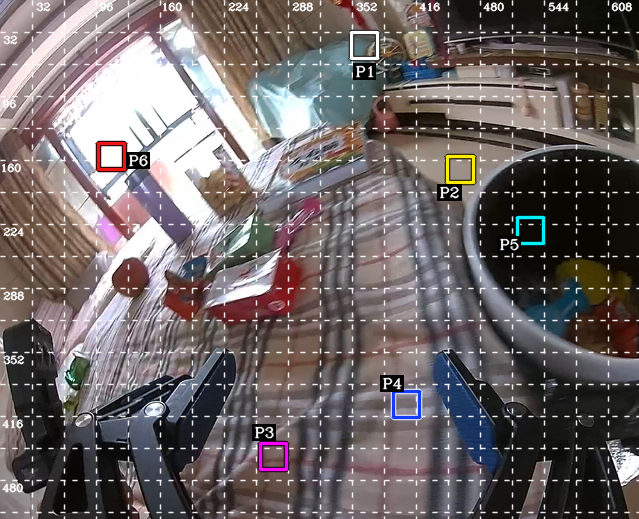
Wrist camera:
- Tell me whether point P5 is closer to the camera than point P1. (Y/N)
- Y.
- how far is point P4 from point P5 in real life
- 0.187 metres.
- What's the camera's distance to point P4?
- 0.127 metres.
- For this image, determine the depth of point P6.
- 2.832 metres.
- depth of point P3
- 0.139 metres.
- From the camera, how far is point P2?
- 1.089 metres.
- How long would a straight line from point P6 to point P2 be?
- 3.969 metres.
